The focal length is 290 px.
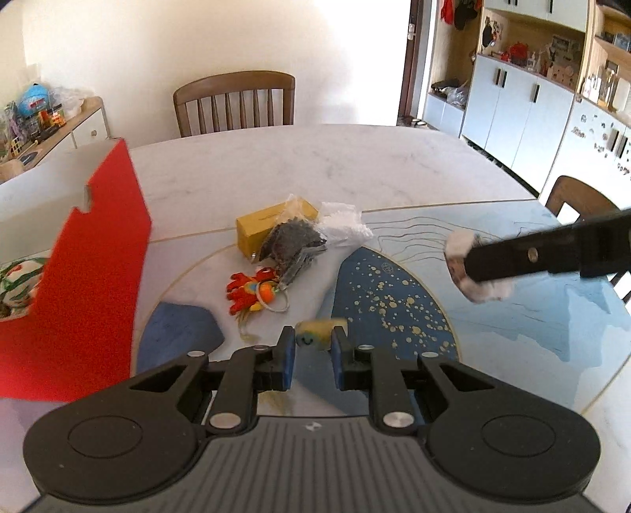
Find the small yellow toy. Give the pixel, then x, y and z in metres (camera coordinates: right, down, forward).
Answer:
(320, 333), at (0.004, 0.038, 0.152)

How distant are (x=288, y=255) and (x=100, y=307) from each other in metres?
0.147

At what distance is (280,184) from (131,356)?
0.871ft

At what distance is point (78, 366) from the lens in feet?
0.390

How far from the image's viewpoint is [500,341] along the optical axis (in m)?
0.208

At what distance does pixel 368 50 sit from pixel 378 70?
107 mm

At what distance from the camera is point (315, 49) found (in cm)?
96.5

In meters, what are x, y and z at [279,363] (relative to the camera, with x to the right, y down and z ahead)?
(-0.012, 0.037, 0.101)

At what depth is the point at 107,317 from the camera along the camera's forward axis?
16.7 cm

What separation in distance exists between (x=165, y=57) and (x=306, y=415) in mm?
1225

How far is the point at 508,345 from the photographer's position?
205 millimetres

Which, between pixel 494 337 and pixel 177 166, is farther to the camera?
pixel 177 166

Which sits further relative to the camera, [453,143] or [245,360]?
[453,143]

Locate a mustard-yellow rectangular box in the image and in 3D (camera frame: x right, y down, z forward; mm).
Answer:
(256,229), at (-48, -27, 248)

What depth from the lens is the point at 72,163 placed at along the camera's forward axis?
0.718 feet

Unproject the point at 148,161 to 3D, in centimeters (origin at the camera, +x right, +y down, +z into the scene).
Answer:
(-27.8, -16.9, 42.4)

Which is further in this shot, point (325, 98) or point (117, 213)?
point (325, 98)

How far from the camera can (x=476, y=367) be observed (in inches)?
7.59

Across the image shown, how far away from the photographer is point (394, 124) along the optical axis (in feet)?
4.259
